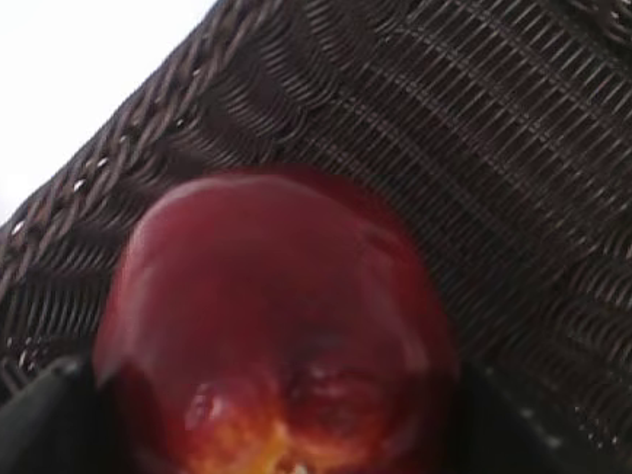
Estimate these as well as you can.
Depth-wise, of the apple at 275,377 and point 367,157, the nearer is the apple at 275,377.
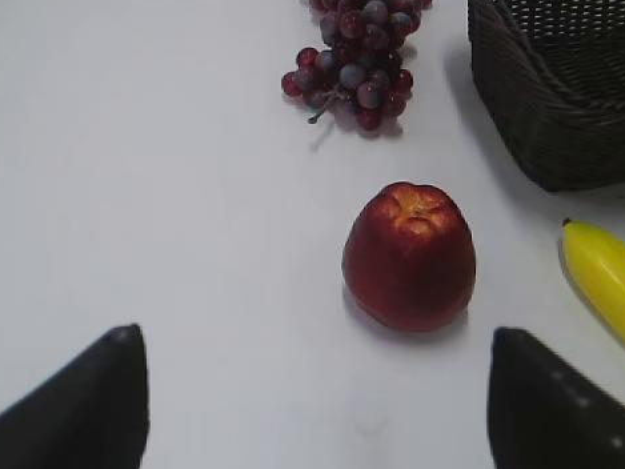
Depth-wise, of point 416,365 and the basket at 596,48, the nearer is point 416,365.
